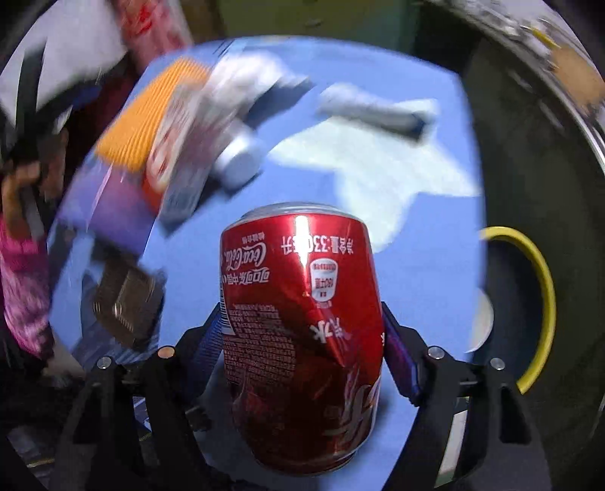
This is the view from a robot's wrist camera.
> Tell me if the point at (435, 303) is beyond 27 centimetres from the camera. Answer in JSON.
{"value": false}
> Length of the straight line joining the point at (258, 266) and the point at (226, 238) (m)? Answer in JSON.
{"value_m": 0.02}
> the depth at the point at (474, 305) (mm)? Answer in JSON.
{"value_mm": 158}
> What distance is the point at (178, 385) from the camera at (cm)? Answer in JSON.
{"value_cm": 6}
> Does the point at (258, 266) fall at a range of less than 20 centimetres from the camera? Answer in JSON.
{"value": true}
